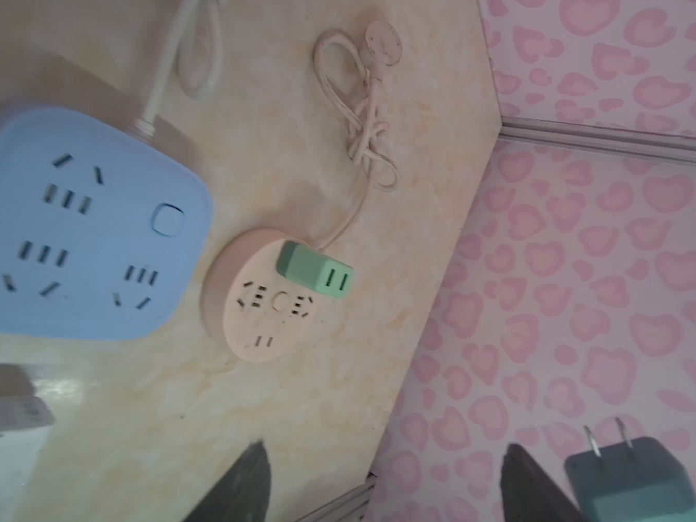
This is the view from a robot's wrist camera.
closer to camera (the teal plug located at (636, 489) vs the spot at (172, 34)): The teal plug located at (636, 489).
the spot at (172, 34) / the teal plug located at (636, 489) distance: 28.8 cm.
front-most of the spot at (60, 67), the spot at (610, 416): The spot at (60, 67).
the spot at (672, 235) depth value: 53.8 cm.
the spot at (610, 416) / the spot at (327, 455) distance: 46.1 cm.
